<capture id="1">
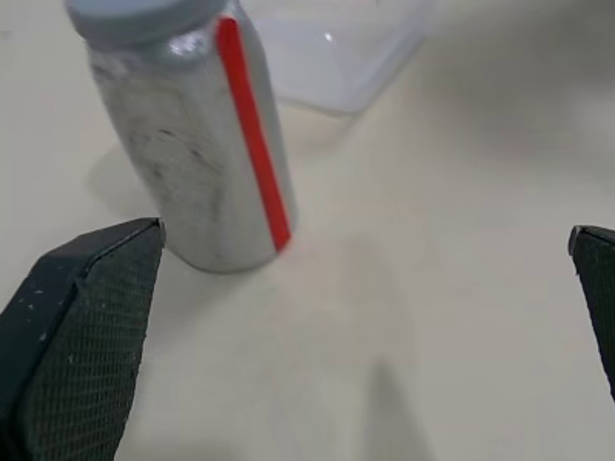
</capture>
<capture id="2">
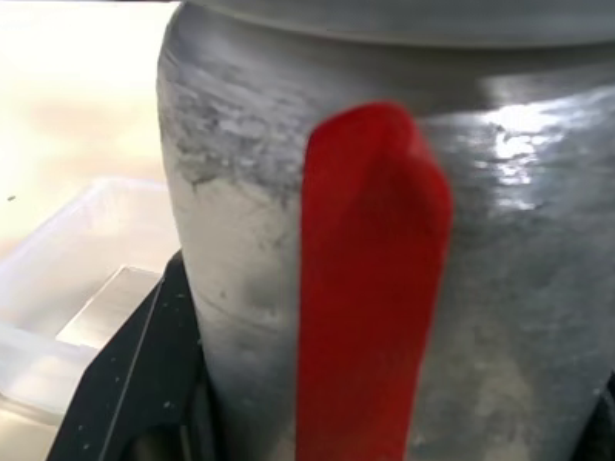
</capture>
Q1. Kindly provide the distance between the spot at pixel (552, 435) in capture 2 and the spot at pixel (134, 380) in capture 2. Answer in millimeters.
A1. 43 mm

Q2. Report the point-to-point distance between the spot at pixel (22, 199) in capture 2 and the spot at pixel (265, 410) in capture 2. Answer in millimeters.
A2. 333 mm

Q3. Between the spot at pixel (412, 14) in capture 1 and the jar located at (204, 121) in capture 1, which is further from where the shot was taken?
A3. The spot at pixel (412, 14) in capture 1

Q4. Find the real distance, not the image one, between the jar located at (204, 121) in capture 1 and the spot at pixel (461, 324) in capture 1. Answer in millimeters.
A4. 109 mm

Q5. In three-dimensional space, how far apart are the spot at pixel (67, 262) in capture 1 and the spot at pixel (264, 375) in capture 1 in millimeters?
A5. 140 mm

